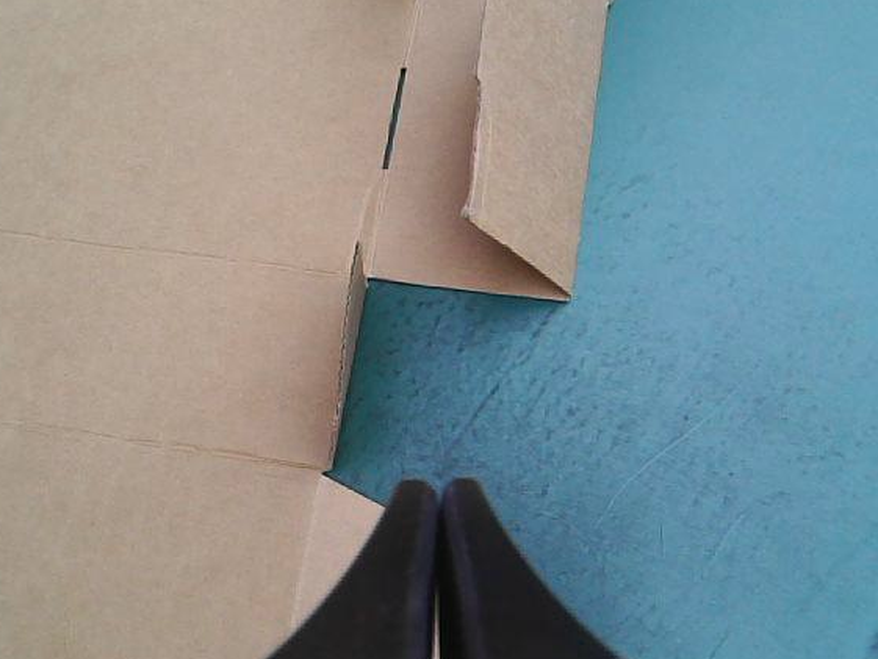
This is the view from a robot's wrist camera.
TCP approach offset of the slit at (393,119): 12.8 inches
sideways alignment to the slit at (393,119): 0.8 inches left
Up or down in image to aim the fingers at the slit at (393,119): Up
